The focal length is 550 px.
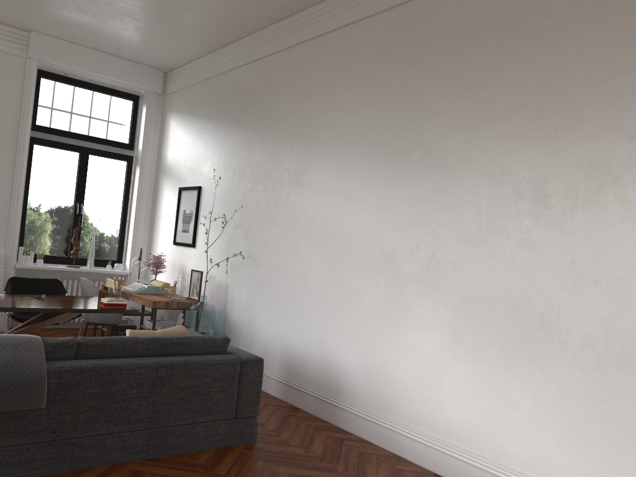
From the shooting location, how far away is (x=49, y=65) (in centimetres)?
755

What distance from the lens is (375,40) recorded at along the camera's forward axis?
4.88 meters

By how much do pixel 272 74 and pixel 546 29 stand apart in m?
3.27

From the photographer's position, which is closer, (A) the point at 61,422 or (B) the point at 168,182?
(A) the point at 61,422

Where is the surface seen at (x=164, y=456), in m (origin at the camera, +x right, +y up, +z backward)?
(-1.04, -1.39, -3.73)

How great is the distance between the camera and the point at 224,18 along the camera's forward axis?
620 cm

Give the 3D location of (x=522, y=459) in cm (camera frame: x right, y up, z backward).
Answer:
(129, -133, -349)

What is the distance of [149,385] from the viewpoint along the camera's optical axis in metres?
3.64

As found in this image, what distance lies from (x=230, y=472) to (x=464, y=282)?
6.74 feet

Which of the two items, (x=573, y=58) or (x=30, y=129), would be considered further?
(x=30, y=129)

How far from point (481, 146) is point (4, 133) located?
6.27m

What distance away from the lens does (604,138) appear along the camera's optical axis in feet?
10.7

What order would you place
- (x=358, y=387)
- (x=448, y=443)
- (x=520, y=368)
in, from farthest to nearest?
(x=358, y=387) > (x=448, y=443) > (x=520, y=368)

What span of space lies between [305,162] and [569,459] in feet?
11.5

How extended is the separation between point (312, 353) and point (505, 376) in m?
2.04

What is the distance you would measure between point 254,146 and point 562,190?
376cm

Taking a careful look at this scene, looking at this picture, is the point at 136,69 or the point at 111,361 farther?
the point at 136,69

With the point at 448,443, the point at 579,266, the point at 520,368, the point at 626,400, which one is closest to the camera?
the point at 626,400

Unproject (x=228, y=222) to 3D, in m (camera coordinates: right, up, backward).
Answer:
(-1.08, 0.34, -6.65)

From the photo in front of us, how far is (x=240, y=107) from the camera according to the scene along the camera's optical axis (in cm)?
666

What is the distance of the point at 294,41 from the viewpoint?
583cm

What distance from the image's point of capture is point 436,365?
160 inches

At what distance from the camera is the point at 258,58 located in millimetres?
6389
